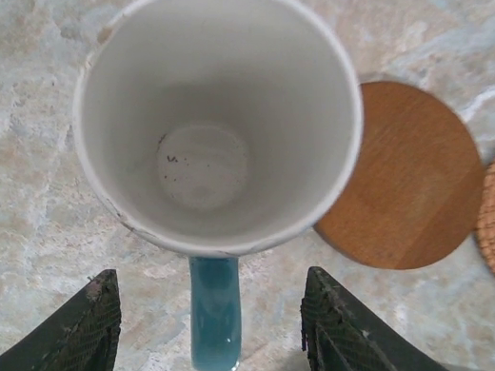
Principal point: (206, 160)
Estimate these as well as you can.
- If the gripper's fingertips are the origin and the axes are the camera's (x right, y forward, z up), what are the cup's coordinates in cm?
= (0.4, 9.9, 5.6)
